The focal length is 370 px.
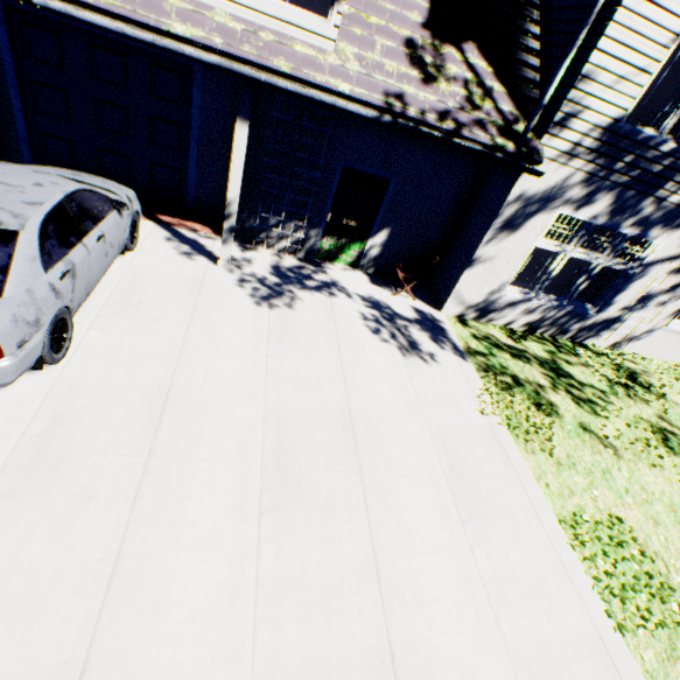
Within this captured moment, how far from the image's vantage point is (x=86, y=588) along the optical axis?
3013mm

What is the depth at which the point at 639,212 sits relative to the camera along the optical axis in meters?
7.73

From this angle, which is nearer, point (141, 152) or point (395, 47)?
point (395, 47)

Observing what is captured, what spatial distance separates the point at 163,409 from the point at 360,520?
2.72 m

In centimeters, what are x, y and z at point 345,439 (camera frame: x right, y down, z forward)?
(7, 137, 508)

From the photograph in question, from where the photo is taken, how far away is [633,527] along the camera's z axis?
5.50m

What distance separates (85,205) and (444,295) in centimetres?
698

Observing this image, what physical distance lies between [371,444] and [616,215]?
6.94 metres

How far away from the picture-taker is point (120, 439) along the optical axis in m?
4.08

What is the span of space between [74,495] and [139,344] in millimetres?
2243

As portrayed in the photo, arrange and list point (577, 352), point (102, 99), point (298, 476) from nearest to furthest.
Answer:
point (298, 476), point (102, 99), point (577, 352)

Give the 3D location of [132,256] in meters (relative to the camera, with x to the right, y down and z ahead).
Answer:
(-3.81, -1.53, 6.78)

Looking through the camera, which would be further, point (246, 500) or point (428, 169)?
point (428, 169)

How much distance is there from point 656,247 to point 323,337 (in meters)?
7.56

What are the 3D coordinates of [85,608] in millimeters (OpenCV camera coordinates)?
(-2065, 2180, 2916)

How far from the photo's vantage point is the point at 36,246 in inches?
159

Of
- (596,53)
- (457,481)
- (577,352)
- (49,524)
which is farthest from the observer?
(577,352)

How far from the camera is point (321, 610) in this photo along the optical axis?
343 cm

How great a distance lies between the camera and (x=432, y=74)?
6.17 metres

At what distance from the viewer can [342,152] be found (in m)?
7.49

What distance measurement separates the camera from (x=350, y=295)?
26.6 feet

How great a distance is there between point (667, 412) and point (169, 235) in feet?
37.9

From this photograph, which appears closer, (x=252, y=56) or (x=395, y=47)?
(x=252, y=56)
